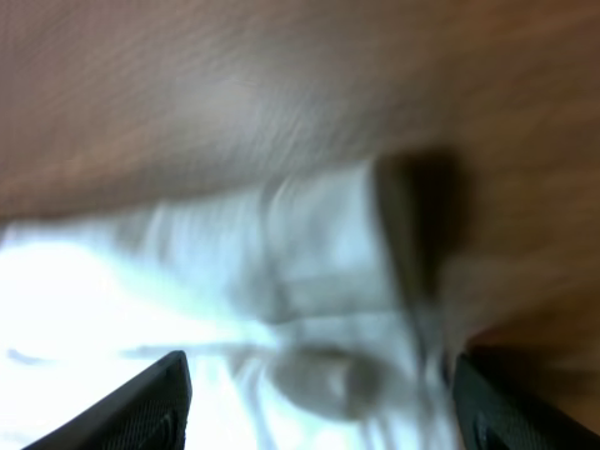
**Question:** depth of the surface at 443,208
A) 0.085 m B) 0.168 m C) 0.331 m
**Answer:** A) 0.085 m

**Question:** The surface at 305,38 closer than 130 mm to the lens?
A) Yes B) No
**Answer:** A) Yes

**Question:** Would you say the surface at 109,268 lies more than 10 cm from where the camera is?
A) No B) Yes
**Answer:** B) Yes

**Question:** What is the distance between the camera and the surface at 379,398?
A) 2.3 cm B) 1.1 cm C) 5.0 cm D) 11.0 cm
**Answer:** D) 11.0 cm

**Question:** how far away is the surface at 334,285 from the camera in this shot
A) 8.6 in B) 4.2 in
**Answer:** B) 4.2 in

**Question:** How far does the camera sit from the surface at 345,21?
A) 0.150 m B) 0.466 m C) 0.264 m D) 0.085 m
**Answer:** D) 0.085 m

